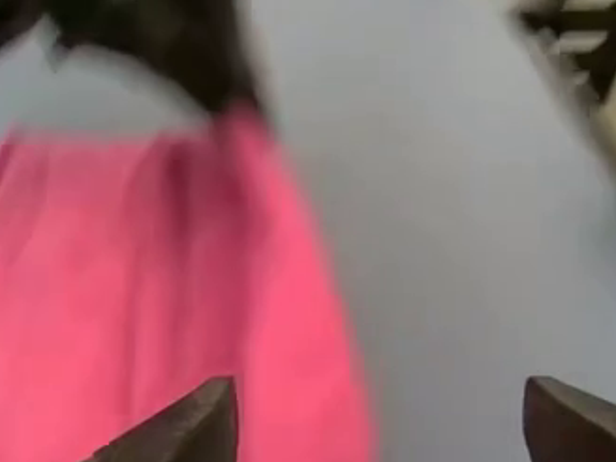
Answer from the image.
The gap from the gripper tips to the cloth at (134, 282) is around 0.149 meters.
